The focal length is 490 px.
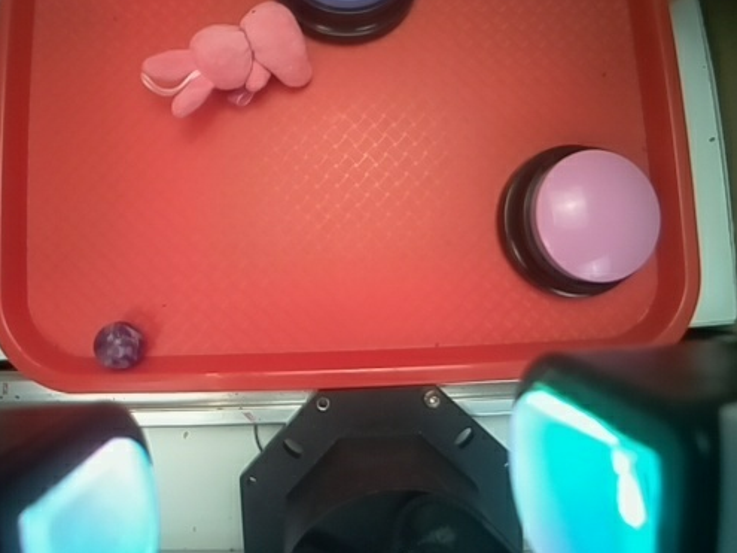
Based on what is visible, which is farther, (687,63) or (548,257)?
(687,63)

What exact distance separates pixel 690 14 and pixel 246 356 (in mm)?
358

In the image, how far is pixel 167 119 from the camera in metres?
0.278

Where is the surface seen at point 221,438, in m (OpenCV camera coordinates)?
(-0.085, 0.094, 0.281)

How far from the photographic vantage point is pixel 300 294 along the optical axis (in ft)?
0.925

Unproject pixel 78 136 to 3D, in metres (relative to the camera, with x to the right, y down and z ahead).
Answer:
(-0.172, -0.083, 0.273)

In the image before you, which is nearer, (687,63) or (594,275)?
(594,275)

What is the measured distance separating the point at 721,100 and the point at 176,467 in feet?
1.337

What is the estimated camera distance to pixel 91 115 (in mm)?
274

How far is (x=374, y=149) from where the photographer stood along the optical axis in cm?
28.7

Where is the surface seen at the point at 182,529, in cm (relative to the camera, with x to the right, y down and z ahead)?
(-10.7, 14.8, 27.8)

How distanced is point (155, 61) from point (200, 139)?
48 millimetres

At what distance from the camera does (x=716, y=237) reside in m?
0.305

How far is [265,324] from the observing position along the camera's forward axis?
11.04 inches

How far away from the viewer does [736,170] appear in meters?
0.301

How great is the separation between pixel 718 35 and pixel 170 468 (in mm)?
436

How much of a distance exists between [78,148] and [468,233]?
236 millimetres

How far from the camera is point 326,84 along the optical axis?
286 mm

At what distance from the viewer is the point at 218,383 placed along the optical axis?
0.265 metres

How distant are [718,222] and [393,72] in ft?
0.733
